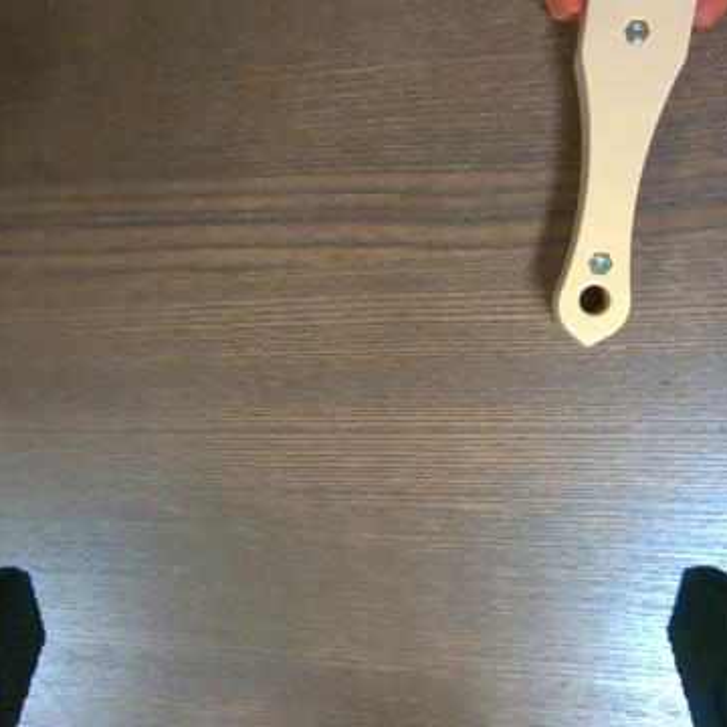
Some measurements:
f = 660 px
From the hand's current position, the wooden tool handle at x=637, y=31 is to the right.
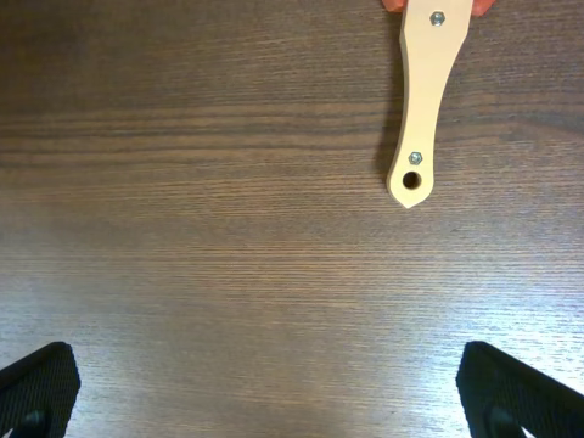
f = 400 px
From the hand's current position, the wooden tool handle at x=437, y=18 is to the right.
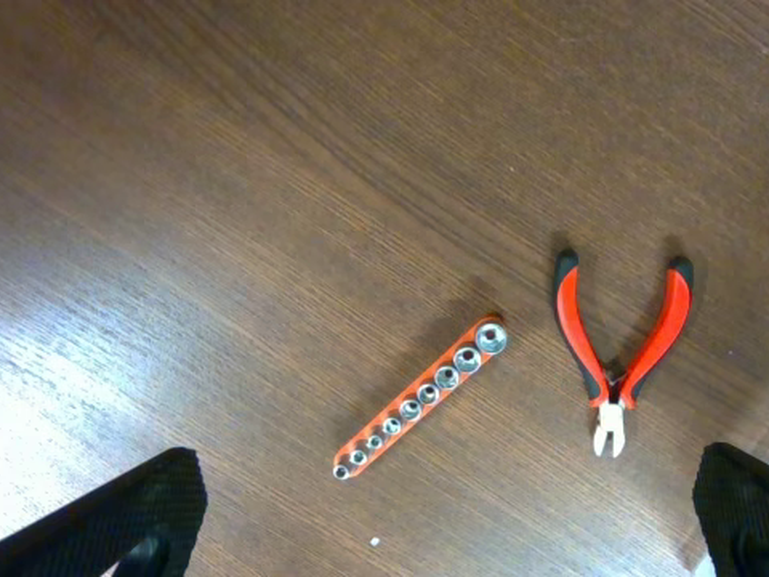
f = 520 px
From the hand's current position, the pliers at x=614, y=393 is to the right.
